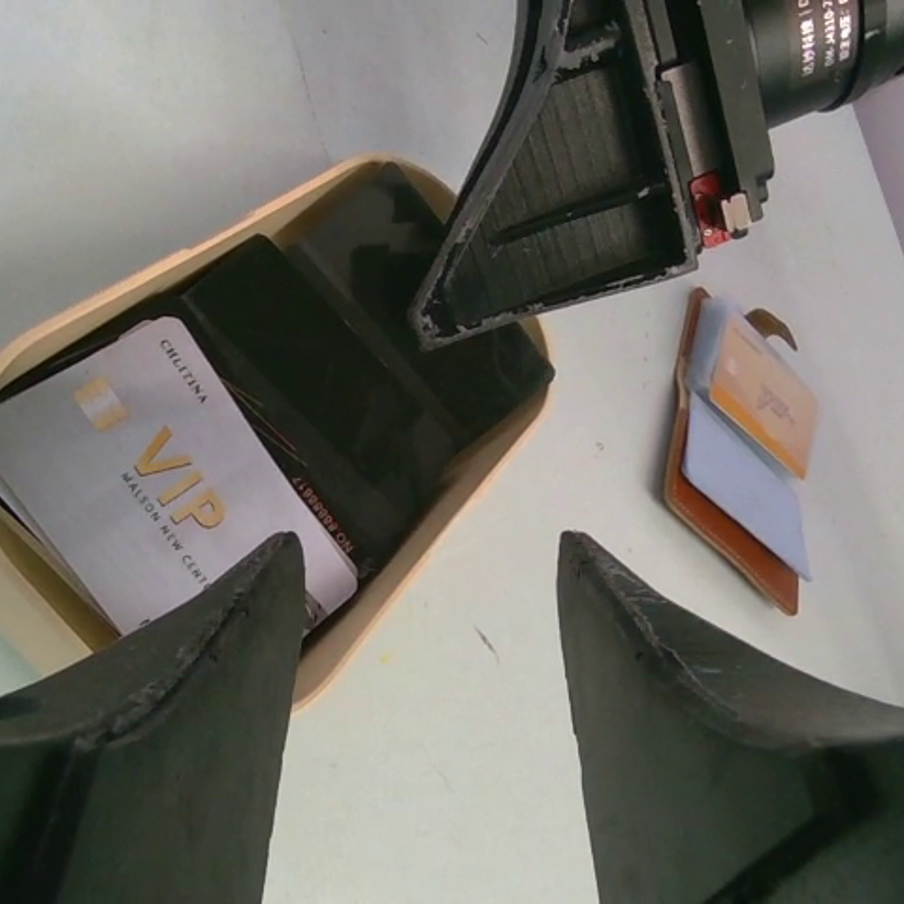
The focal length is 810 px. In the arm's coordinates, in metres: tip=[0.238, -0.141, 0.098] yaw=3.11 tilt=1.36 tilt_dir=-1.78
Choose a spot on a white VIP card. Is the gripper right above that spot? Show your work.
White VIP card: at (125, 456)
Going straight down, the gripper lands at: (207, 635)
Offset right in the picture: about -0.037 m
Offset up in the picture: about 0.034 m
Picture right, in the arm's axes = (cos(yaw), sin(yaw)) = (cos(3.11), sin(3.11)) = (-1.000, 0.032)
Picture up, in the arm's axes = (-sin(yaw), cos(yaw)) = (-0.032, -1.000)
Move = offset right * picture right + offset up * picture up = -0.037 * (-1.000, 0.032) + 0.034 * (-0.032, -1.000) = (0.036, -0.035) m
New position = tip + move = (0.238, -0.141) + (0.036, -0.035) = (0.274, -0.176) m
Distance to move = sqrt(0.036^2 + (-0.035)^2) = 0.050 m
Lined up (within 0.02 m)? 0.050 >= 0.02, so no
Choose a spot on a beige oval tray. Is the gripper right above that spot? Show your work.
Beige oval tray: at (25, 597)
Going straight down, the gripper lands at: (207, 635)
Offset right in the picture: about -0.055 m
Offset up in the picture: about -0.006 m, ignoring height (the point only appears above the landing spot because of the viewpoint)
Picture right, in the arm's axes = (cos(yaw), sin(yaw)) = (cos(3.11), sin(3.11)) = (-1.000, 0.032)
Picture up, in the arm's axes = (-sin(yaw), cos(yaw)) = (-0.032, -1.000)
Move = offset right * picture right + offset up * picture up = -0.055 * (-1.000, 0.032) + (-0.006) * (-0.032, -1.000) = (0.055, 0.004) m
New position = tip + move = (0.238, -0.141) + (0.055, 0.004) = (0.293, -0.137) m
Distance to move = sqrt(0.055^2 + 0.004^2) = 0.055 m
Lined up (within 0.02 m)? 0.055 >= 0.02, so no
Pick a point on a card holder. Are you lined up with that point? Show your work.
Card holder: at (758, 564)
Going straight down, the gripper lands at: (207, 635)
Offset right in the picture: about 0.259 m
Offset up in the picture: about 0.062 m
Picture right, in the arm's axes = (cos(yaw), sin(yaw)) = (cos(3.11), sin(3.11)) = (-1.000, 0.032)
Picture up, in the arm's axes = (-sin(yaw), cos(yaw)) = (-0.032, -1.000)
Move = offset right * picture right + offset up * picture up = 0.259 * (-1.000, 0.032) + 0.062 * (-0.032, -1.000) = (-0.261, -0.054) m
New position = tip + move = (0.238, -0.141) + (-0.261, -0.054) = (-0.023, -0.195) m
Distance to move = sqrt((-0.261)^2 + (-0.054)^2) = 0.267 m
Lined up (within 0.02 m)? 0.267 >= 0.02, so no
